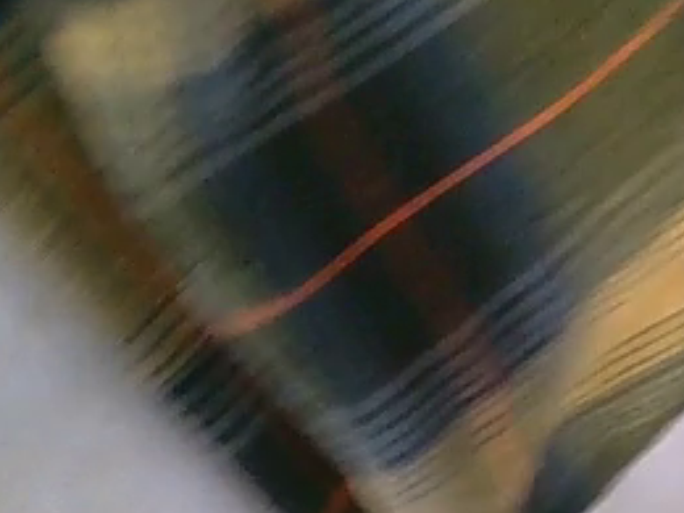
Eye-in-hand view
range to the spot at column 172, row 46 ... 0.143 m
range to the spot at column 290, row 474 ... 0.183 m
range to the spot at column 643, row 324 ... 0.218 m
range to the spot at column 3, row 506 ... 0.195 m
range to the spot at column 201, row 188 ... 0.146 m
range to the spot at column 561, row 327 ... 0.185 m
